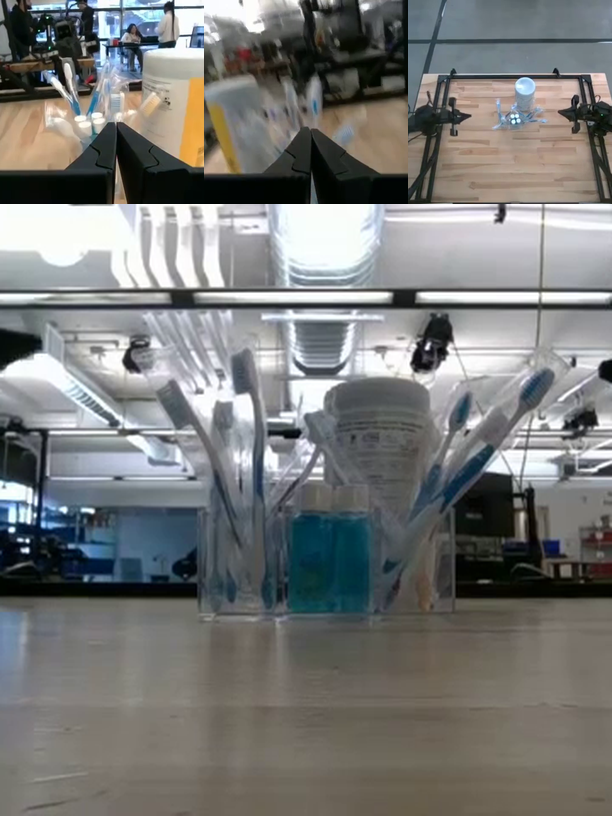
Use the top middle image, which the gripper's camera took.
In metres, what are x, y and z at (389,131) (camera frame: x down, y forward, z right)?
(0.069, 0.445, 0.194)

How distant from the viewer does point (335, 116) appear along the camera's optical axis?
56.6 centimetres

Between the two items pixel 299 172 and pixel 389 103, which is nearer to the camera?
pixel 299 172

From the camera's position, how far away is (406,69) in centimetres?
72.0

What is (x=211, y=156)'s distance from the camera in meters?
0.461

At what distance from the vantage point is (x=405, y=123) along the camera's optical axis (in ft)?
1.529

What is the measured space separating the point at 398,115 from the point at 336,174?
0.509m

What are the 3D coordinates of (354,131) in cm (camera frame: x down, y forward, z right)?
(7.4, 47.2, 12.2)

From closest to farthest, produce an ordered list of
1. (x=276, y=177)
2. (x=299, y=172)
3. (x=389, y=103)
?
1. (x=276, y=177)
2. (x=299, y=172)
3. (x=389, y=103)

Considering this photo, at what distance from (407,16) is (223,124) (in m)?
0.687

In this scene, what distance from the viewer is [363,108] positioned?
59.6 cm

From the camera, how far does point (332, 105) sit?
0.654 m

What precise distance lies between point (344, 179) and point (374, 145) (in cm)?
38.0

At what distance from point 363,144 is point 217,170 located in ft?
1.088

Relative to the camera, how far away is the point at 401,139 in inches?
16.07

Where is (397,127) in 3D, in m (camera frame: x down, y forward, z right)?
(0.061, 0.455, 0.220)

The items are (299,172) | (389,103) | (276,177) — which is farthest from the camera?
(389,103)

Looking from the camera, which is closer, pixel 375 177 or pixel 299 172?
pixel 375 177

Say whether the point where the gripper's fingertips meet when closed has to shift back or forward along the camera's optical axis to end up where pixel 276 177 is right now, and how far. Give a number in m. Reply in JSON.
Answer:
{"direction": "back", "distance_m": 0.075}

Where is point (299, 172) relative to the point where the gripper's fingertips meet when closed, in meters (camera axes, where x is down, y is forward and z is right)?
(0.003, -0.051, -0.004)

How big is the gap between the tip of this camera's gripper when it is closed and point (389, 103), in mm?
551

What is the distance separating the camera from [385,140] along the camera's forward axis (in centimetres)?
41.5

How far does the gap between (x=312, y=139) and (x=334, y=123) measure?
0.445m

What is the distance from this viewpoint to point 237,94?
340mm
